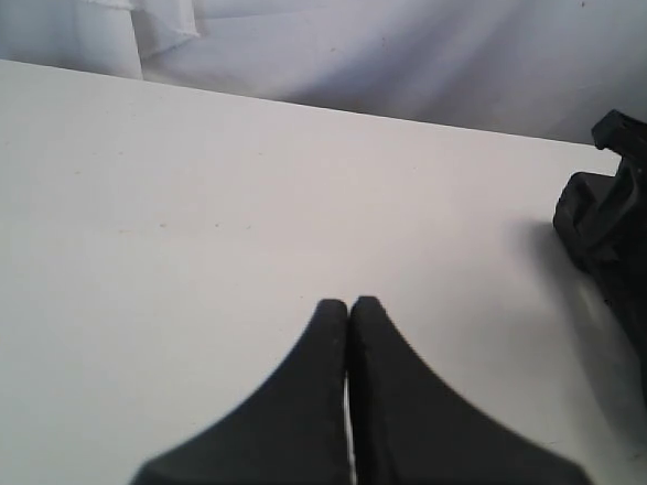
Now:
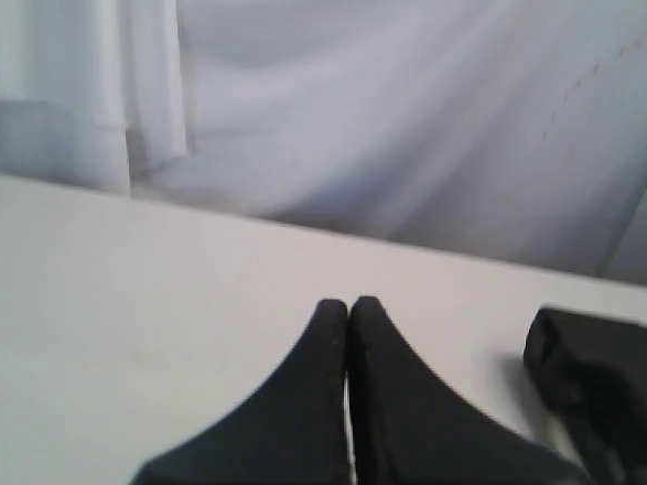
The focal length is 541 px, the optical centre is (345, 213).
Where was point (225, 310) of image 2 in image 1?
[246, 187]
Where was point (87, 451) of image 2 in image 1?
[120, 316]
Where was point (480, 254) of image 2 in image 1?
[507, 131]
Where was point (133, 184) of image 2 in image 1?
[144, 68]
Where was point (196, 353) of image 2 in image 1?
[220, 227]
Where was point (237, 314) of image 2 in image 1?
[258, 191]
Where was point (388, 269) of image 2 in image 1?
[412, 145]
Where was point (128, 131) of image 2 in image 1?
[133, 13]
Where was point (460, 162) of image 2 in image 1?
[488, 31]
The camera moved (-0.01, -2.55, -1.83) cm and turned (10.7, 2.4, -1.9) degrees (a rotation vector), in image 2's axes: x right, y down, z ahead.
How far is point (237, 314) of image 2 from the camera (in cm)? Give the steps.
In image 1: (258, 191)
Lens distortion: small
With the camera's turn undone = (258, 191) rotated by (-10.7, -2.4, 1.9) degrees = (233, 290)
Parallax in y = 290 − 314 = -24 px
Pixels from centre = 290 − 213 = 77 px
Depth = (focal length × move down − pixels from centre × move ahead) ÷ parallax = (541 × (-2.55) − 77 × (-1.83)) ÷ (-24) = (-1379.55 − (-140.91)) ÷ (-24) = -1238.64 ÷ (-24) = 51.6 cm
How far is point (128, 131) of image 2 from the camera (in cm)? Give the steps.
In image 1: (133, 13)
Lens distortion: small
With the camera's turn undone = (133, 13) rotated by (-10.7, -2.4, 1.9) degrees = (123, 112)
Parallax in y = 112 − 131 = -19 px
Pixels from centre = 112 − 213 = -101 px
Depth = (focal length × move down − pixels from centre × move ahead) ÷ parallax = (541 × (-2.55) − (-101) × (-1.83)) ÷ (-19) = (-1379.55 − 184.83) ÷ (-19) = -1564.38 ÷ (-19) = 82.3 cm
